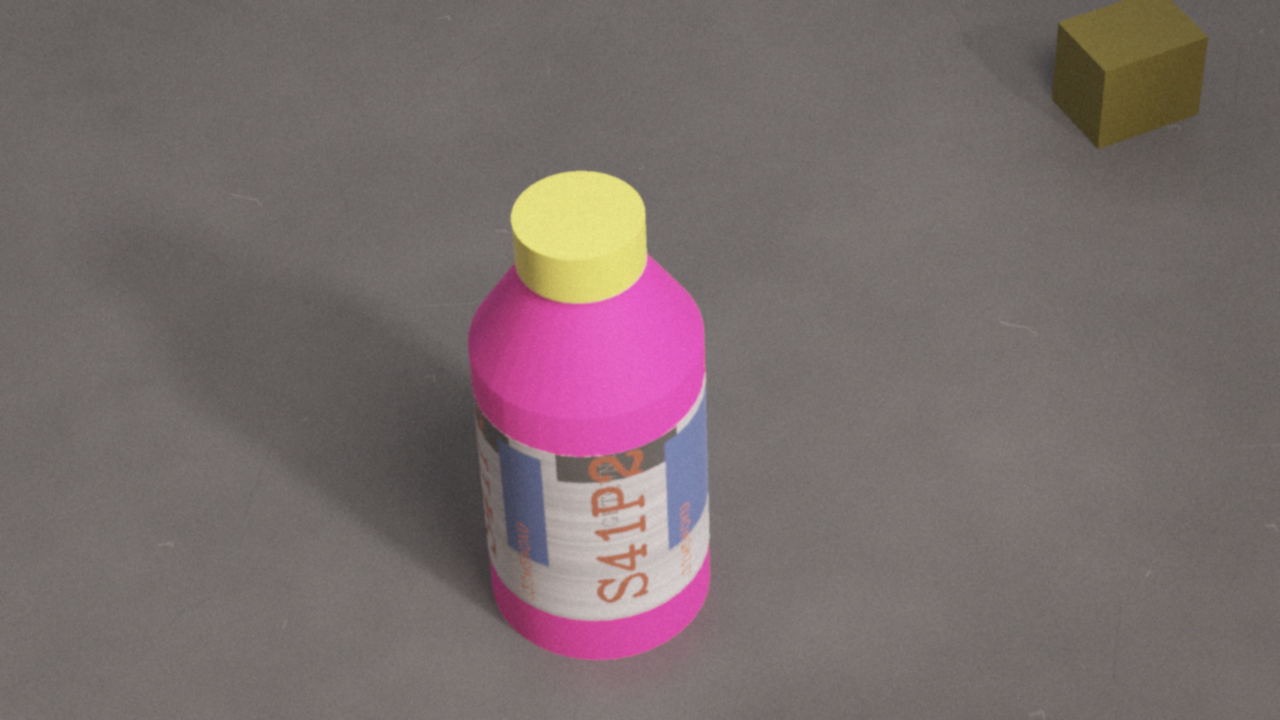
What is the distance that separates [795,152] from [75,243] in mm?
210

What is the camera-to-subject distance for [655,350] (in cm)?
66.2

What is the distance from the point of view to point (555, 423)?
26.04 inches

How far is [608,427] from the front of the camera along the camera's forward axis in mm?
662

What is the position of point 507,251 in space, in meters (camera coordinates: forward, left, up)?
(0.827, 0.038, 0.031)

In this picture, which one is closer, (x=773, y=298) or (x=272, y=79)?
(x=773, y=298)

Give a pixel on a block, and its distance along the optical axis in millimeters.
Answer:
[1128,69], 834 millimeters

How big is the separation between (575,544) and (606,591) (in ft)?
0.060

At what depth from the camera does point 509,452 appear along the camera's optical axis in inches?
26.65

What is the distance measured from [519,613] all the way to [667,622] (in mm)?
37

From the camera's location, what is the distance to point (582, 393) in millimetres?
658

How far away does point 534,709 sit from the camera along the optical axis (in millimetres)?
708

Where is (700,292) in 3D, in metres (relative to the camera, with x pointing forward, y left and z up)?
(0.812, -0.017, 0.019)

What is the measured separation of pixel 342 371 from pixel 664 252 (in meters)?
0.099

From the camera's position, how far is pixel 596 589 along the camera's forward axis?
0.700 m

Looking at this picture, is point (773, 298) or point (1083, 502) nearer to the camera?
point (1083, 502)

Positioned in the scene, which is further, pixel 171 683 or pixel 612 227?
pixel 171 683

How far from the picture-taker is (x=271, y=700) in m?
0.713
